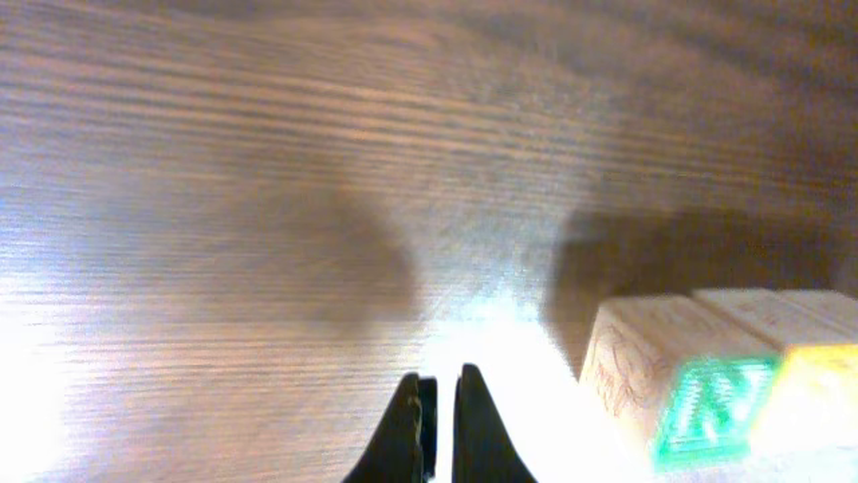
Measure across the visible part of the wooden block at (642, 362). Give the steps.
True size: about 3.7 cm
Opposite edges: (598, 397), (709, 311)
Size in pixels = sqrt((709 - 598)^2 + (397 - 311)^2) = 140 px
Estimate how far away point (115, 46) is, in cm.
7.4
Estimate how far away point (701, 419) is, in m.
0.098
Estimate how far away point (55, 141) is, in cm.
7.6
